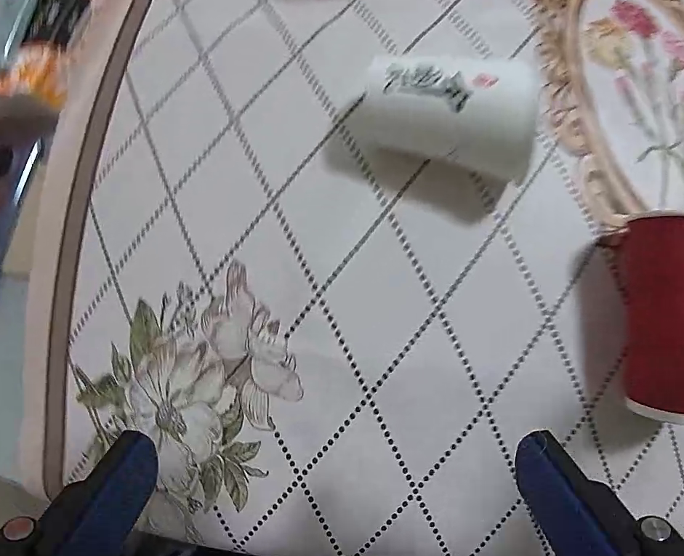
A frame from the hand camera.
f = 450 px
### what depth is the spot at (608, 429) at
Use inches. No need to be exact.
9 in

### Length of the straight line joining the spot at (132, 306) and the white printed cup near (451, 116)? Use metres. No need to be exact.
0.22 m

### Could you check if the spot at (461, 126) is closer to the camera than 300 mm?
yes

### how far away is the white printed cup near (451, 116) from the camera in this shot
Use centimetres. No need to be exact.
21 cm

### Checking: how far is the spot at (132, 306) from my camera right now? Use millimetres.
263 mm

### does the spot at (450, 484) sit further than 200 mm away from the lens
yes

